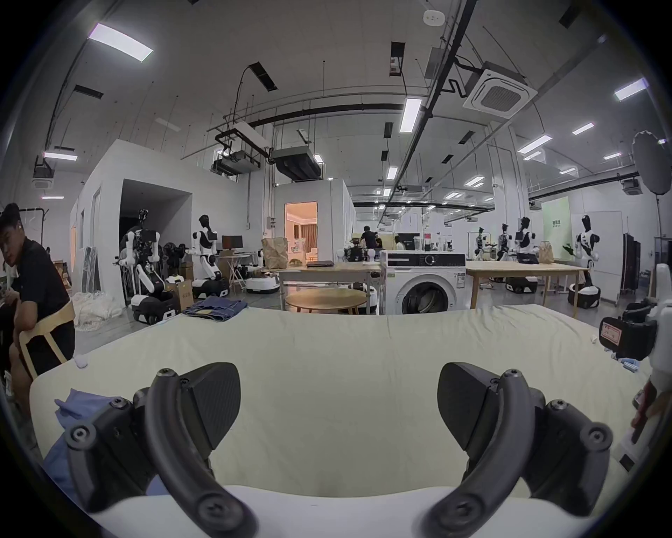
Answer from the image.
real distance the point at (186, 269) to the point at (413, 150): 6.65 m
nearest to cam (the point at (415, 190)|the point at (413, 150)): the point at (413, 150)
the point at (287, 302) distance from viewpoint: 1.69 m
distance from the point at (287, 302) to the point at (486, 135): 8.17 m
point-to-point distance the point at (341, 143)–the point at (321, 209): 3.31 m
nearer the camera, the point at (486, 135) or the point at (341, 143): the point at (486, 135)
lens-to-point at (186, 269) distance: 3.71 m
